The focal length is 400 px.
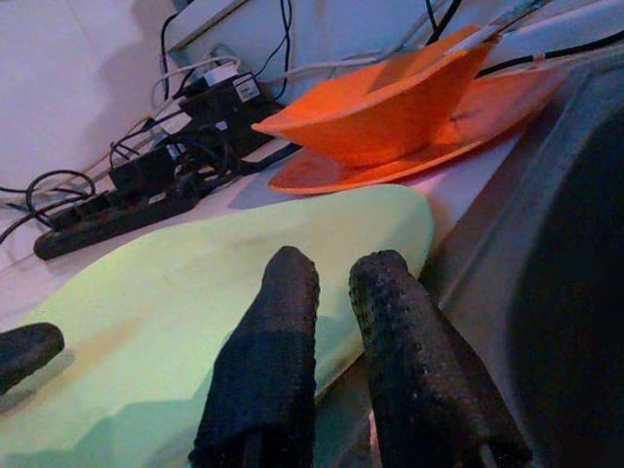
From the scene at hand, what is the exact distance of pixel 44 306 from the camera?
236 mm

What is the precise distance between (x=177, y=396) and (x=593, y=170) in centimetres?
23.9

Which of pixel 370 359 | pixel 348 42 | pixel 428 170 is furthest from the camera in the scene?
pixel 348 42

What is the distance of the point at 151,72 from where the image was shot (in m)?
0.71

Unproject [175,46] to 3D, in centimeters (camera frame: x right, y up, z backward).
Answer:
(-24.8, 33.6, -71.6)

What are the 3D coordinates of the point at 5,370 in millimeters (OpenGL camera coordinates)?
(-110, -52, -140)

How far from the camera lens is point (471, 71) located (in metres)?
0.25

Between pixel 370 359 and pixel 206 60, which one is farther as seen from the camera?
pixel 206 60

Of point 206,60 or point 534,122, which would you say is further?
point 206,60

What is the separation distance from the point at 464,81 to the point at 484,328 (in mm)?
180

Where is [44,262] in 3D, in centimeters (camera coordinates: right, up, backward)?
(-35.9, -4.7, -52.2)

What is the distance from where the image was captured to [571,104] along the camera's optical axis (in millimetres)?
260

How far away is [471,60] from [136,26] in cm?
65.8

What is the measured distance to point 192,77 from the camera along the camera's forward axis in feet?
2.28

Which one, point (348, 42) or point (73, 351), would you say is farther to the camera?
point (348, 42)

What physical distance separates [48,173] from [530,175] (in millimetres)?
670

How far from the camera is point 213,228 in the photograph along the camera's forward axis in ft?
0.88

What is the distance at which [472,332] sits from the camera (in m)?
0.13

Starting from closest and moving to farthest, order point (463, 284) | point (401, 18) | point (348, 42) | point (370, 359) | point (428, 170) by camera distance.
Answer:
1. point (370, 359)
2. point (463, 284)
3. point (428, 170)
4. point (401, 18)
5. point (348, 42)

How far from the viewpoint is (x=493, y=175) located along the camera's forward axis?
21.7cm

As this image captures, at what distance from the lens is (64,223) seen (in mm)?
516

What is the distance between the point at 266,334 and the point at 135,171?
0.43 meters

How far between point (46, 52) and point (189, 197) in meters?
0.40
